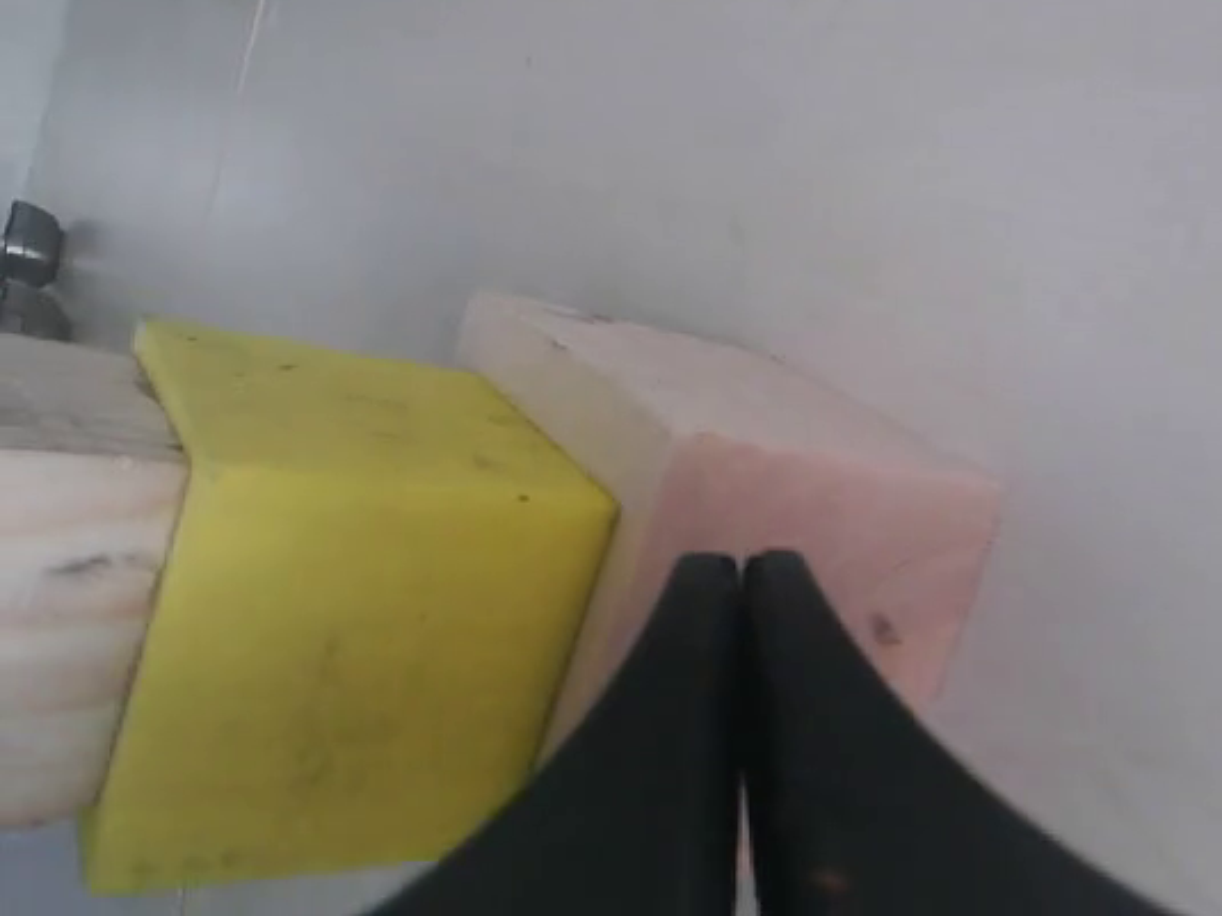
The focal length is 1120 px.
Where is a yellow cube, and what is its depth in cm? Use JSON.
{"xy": [389, 544], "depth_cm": 15.5}
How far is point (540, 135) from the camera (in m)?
0.403
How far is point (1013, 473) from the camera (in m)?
0.216
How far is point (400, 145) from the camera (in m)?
0.513
